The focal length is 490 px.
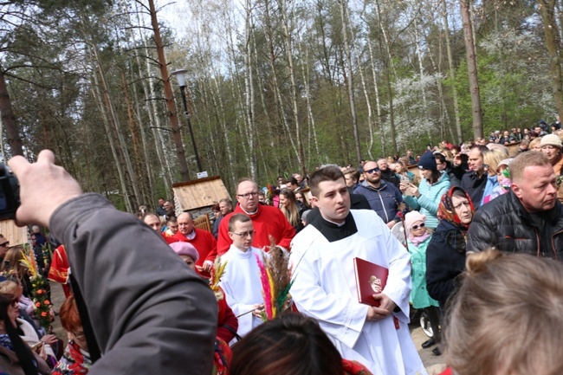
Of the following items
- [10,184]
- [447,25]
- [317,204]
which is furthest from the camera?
[447,25]

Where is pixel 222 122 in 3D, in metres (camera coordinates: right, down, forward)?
(-4.04, -4.42, 33.56)

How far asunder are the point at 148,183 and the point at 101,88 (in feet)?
37.3

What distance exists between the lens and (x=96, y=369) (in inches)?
34.2

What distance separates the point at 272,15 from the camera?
26.2m

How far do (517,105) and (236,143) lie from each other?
64.4 feet

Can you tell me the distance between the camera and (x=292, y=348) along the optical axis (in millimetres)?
1665

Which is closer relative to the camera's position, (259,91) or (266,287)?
(266,287)

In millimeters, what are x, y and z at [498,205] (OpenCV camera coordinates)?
(1592, 133, 3617)

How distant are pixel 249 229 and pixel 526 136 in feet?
72.3

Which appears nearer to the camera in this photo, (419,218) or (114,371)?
(114,371)

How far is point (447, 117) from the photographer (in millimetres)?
37031

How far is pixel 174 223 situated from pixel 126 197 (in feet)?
68.1

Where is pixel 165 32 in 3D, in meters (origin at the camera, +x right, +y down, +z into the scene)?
(-6.67, -8.88, 28.23)

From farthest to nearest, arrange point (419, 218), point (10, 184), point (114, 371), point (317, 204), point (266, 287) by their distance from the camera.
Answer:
point (419, 218) → point (317, 204) → point (266, 287) → point (10, 184) → point (114, 371)

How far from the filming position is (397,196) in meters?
8.05

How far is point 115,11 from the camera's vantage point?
26016mm

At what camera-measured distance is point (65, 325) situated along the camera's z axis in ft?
10.6

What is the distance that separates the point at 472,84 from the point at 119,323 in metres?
14.9

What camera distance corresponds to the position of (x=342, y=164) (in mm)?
35031

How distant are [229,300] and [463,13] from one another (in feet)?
39.9

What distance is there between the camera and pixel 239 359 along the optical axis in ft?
5.53
